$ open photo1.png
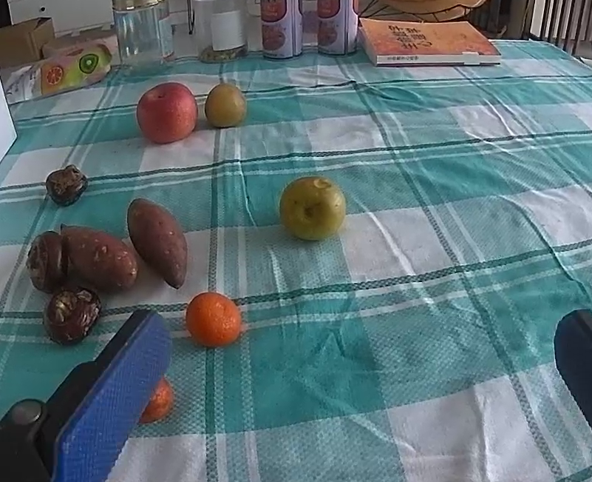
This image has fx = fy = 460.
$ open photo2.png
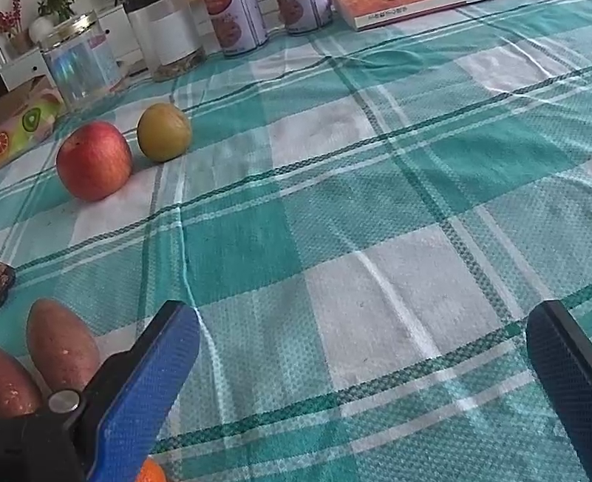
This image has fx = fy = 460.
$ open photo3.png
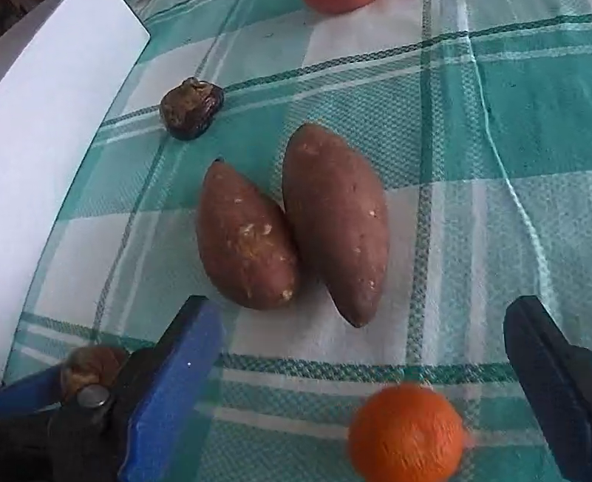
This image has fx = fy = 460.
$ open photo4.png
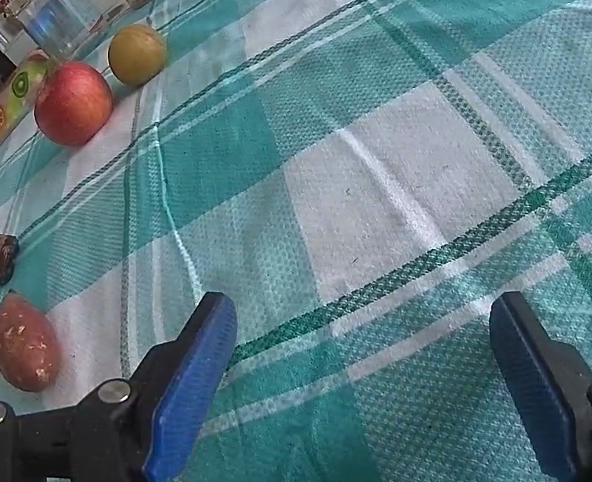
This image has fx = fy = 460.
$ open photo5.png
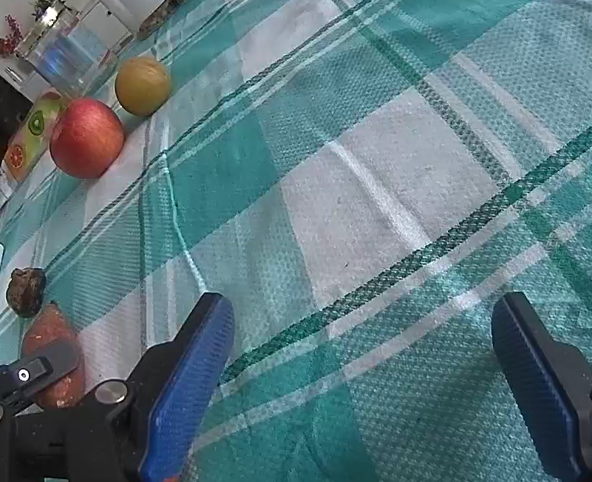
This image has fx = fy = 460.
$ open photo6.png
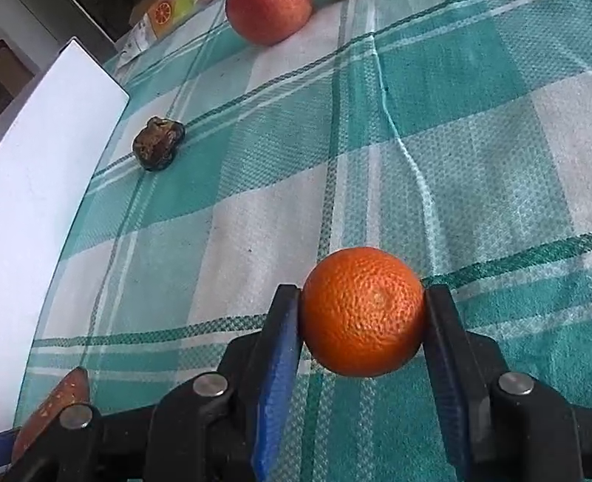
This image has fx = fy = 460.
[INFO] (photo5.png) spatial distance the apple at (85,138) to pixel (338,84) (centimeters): 21.8
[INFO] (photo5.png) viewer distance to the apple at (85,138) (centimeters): 32.8
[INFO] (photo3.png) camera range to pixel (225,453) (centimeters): 16.6
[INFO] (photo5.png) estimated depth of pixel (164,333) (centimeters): 21.0
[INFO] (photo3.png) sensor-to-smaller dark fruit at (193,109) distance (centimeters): 26.7
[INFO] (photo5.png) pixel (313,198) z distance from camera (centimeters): 19.2
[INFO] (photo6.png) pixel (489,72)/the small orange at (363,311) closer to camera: small orange at (363,311)
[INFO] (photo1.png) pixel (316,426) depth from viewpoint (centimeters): 23.4
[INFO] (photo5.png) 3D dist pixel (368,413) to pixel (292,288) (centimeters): 6.0
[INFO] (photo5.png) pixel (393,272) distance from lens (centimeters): 15.2
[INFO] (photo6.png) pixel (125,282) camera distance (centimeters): 27.6
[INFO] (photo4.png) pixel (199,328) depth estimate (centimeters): 11.4
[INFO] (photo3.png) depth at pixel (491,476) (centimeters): 11.9
